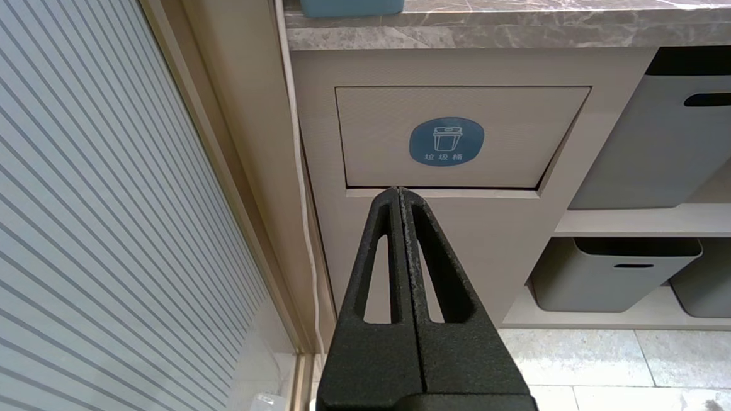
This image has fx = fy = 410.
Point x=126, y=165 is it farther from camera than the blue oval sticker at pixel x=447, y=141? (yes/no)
no
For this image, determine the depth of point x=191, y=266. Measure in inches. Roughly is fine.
The camera is 16 inches from point x=191, y=266.
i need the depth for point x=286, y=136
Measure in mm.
The depth is 487 millimetres.
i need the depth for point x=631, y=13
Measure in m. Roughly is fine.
Close to 0.38 metres.
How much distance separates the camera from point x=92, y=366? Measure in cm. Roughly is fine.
About 28 centimetres.
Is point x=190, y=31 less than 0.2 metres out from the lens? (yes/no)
no
